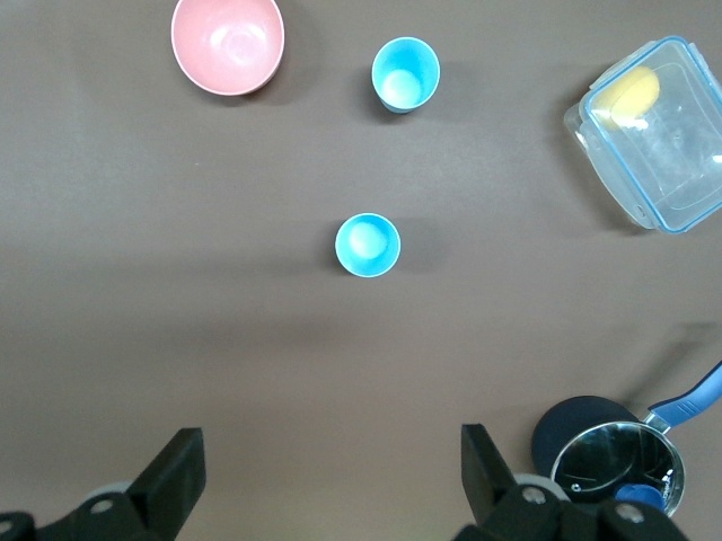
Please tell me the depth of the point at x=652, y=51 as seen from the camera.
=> Around 19.3 in
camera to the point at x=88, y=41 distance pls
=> Around 22.0 in
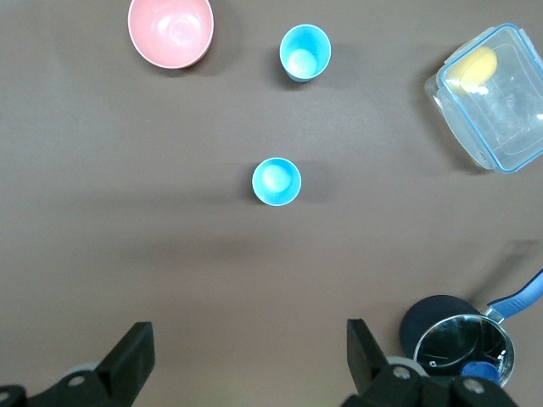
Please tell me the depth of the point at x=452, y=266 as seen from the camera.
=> Around 24.3 in
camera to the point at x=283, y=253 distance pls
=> Around 24.4 in
